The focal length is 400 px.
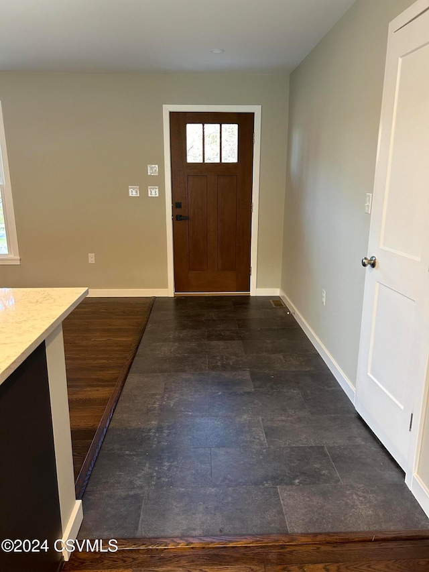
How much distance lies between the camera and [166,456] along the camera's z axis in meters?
1.99

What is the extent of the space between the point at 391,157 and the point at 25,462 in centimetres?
197

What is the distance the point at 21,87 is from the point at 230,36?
2.40 meters

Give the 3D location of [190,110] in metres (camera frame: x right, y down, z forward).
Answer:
(-0.26, -1.87, 4.25)

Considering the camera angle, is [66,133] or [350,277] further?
[66,133]

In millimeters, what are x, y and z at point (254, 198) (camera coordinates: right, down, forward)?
(452, -994, 4500)

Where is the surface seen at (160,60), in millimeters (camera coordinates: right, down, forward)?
(-495, -2074, 3648)

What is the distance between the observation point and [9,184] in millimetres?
4344

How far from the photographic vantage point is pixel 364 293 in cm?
226

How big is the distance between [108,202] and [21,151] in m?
1.04

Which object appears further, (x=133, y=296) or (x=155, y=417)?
(x=133, y=296)

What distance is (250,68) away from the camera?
3.93 metres

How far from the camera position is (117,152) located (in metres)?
4.33

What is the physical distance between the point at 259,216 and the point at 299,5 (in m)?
2.27

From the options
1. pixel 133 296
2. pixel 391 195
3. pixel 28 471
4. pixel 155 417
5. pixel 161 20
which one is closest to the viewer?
pixel 28 471

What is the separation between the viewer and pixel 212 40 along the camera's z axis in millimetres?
3137

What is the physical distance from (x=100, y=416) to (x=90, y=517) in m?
0.72

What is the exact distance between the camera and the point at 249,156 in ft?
14.4

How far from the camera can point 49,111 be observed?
421 centimetres

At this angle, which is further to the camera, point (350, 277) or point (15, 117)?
point (15, 117)

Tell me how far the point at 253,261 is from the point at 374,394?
2.71 m

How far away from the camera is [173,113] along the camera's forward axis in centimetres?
428

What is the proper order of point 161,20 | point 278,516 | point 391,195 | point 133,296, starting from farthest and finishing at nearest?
point 133,296
point 161,20
point 391,195
point 278,516
